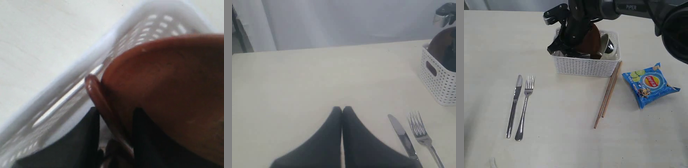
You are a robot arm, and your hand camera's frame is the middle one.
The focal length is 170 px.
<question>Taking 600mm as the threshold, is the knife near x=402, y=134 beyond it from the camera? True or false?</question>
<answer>False.</answer>
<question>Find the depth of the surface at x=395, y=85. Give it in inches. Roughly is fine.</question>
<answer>The depth is 19in.</answer>
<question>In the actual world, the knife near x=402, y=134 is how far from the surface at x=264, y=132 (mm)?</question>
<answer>Straight line: 281mm.</answer>
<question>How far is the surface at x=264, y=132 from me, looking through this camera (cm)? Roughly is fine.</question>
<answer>It's 36cm away.</answer>
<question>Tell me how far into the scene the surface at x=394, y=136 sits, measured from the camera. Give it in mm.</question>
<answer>340mm.</answer>
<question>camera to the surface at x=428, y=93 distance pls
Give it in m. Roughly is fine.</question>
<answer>Somewhere near 0.44m.</answer>
